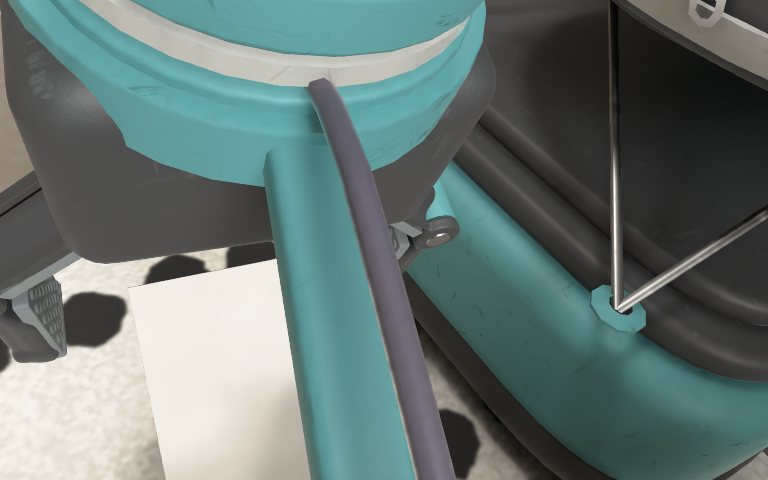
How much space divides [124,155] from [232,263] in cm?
40.3

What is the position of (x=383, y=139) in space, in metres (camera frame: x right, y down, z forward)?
(0.000, -0.014, 0.078)

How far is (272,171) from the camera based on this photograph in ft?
0.232

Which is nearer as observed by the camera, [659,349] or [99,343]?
[659,349]

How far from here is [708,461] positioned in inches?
12.48

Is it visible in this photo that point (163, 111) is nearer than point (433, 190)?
Yes

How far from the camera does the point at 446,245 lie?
14.83 inches

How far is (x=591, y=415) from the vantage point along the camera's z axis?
327mm

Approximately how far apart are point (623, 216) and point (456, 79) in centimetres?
26.6

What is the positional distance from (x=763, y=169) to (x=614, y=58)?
0.488 ft

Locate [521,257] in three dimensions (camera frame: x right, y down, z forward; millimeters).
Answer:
(81, 10, 340)

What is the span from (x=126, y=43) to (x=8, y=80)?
17 millimetres

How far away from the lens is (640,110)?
40.7cm

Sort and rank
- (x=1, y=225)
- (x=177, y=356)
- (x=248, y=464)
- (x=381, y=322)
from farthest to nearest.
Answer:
(x=177, y=356)
(x=248, y=464)
(x=1, y=225)
(x=381, y=322)

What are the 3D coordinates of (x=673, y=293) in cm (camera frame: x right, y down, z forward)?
(15.6, 2.9, 30.9)

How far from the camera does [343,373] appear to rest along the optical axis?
0.066 meters

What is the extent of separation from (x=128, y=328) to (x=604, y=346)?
0.318 m

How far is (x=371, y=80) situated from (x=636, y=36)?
0.507m

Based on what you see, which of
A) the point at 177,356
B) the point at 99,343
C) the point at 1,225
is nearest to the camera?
the point at 1,225

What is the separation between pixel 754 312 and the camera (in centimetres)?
29.4

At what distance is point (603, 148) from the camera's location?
36.2 centimetres

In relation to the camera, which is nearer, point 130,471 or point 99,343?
point 130,471

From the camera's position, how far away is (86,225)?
0.090 m
